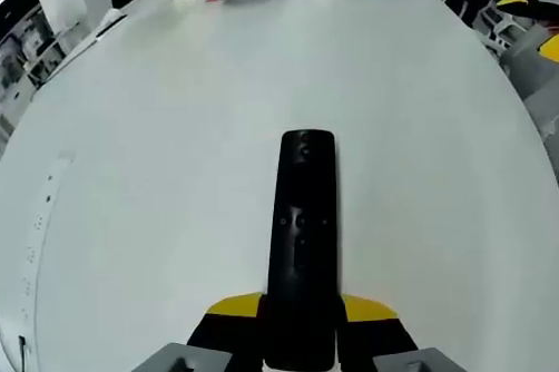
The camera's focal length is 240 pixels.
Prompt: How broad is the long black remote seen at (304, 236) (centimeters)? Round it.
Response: 3 cm

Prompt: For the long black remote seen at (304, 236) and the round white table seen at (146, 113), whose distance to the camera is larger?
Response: the round white table

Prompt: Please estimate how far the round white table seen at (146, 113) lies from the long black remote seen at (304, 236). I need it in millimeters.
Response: 203 mm

